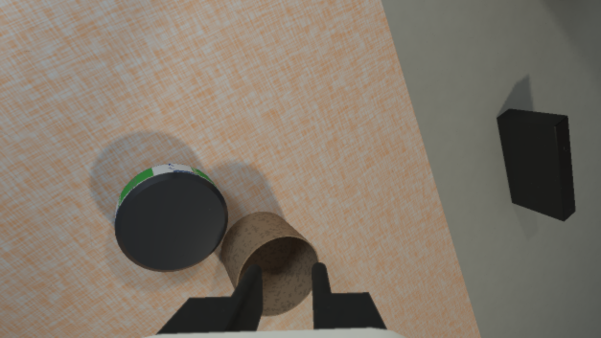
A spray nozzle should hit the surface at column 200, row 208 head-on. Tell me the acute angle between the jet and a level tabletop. Around 90°
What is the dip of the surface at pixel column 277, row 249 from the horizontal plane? Around 0°
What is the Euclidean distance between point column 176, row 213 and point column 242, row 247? Around 6 cm
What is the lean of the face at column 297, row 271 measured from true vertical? Around 1°
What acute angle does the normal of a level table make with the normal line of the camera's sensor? Around 30°
